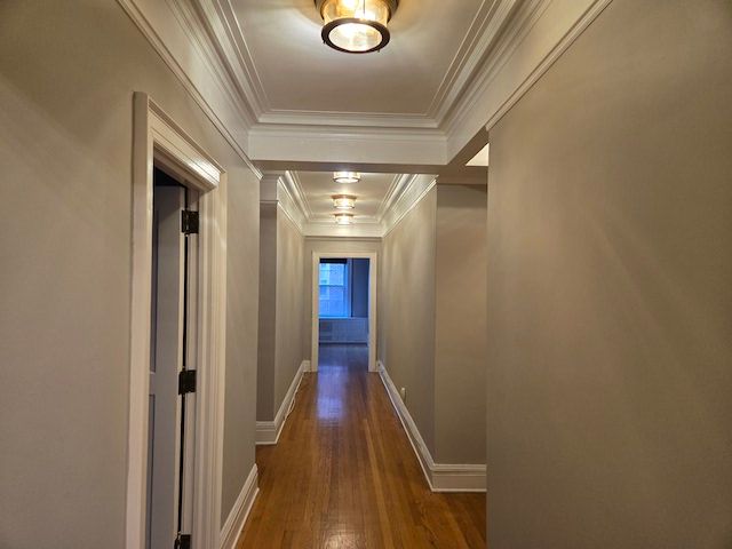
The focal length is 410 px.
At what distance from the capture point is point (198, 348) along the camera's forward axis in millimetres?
1849

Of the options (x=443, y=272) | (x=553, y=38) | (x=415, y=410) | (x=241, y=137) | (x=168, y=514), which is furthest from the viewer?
(x=415, y=410)

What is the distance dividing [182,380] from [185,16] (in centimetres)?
142

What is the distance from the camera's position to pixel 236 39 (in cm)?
167

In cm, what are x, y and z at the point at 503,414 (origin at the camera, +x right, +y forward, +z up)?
(56, 167, -57)

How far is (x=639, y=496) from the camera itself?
88 centimetres

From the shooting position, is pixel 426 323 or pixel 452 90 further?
pixel 426 323

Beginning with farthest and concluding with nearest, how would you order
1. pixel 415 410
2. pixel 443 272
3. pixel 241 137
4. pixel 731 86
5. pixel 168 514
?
1. pixel 415 410
2. pixel 443 272
3. pixel 241 137
4. pixel 168 514
5. pixel 731 86

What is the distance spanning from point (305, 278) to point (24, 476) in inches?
239

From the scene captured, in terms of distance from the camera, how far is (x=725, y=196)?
26.9 inches

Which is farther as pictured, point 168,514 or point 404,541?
point 404,541

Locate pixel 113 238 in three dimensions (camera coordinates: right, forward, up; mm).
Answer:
(-627, 1022, 90)

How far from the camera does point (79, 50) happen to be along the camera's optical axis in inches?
34.4

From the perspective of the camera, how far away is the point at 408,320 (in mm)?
4262

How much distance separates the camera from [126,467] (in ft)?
3.52

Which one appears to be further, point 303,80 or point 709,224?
point 303,80

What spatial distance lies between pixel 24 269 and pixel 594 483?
52.4 inches

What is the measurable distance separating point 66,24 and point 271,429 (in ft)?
11.9

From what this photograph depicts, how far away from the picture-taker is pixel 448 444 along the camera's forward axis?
3023mm

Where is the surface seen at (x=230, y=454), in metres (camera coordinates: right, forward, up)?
(-0.74, 2.25, -0.98)

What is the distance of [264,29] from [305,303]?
5.48m

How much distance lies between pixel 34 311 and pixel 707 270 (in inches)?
47.4

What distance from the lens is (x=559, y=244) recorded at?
1.24 metres
